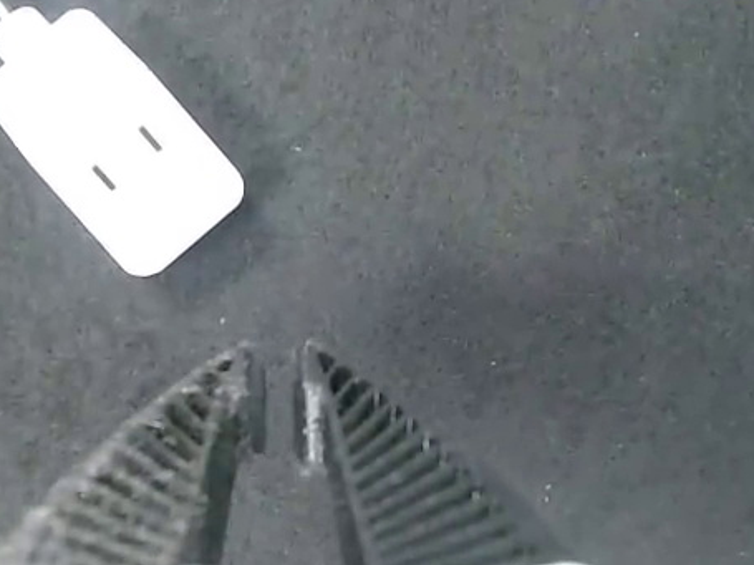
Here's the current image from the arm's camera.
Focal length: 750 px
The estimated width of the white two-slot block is 30 mm.
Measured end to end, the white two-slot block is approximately 58 mm.
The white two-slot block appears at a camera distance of 150 mm.
